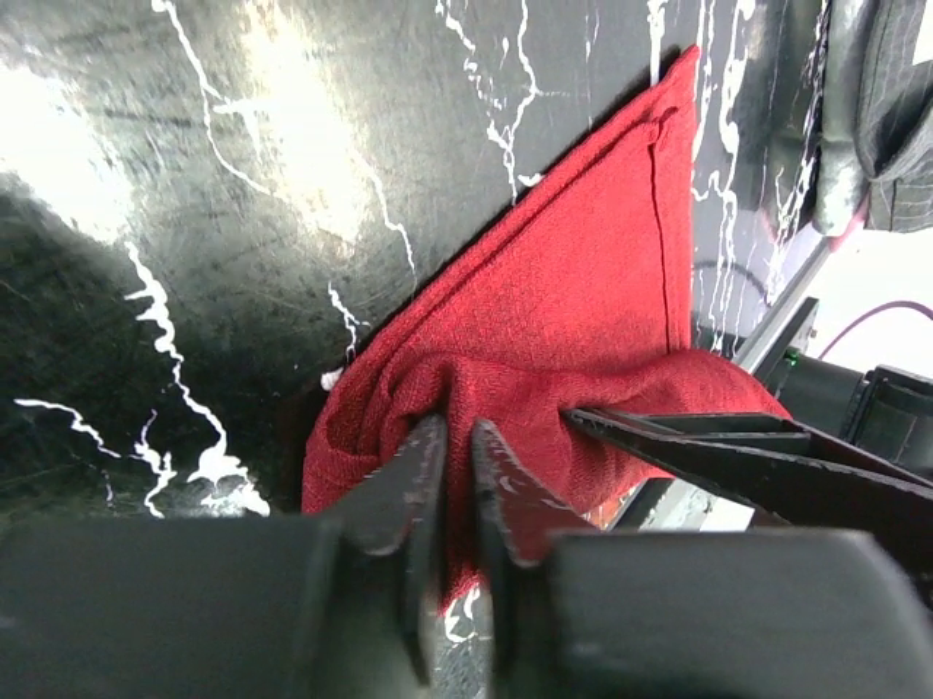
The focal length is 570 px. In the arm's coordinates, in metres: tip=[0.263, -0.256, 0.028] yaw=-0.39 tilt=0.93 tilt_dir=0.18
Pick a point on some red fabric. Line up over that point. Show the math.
Red fabric: pixel (561, 312)
Going straight down, the gripper lands at: (461, 428)
Error right in the image ≈ 0.066 m
Error up in the image ≈ 0.012 m
Image right, in the arm's axes = (cos(yaw), sin(yaw)) = (cos(-0.39), sin(-0.39)) = (0.925, -0.380)
Image up, in the arm's axes = (-sin(yaw), cos(yaw)) = (0.380, 0.925)
Move = error right · image right + error up · image up = 0.066 · (0.925, -0.380) + 0.012 · (0.380, 0.925) = (0.066, -0.014) m
New position = tip + move = (0.263, -0.256) + (0.066, -0.014) = (0.329, -0.270) m
Distance to move = √(0.066² + (-0.014)²) = 0.067 m
Already lined up (within 0.02 m)? 0.067 ≥ 0.02, so no
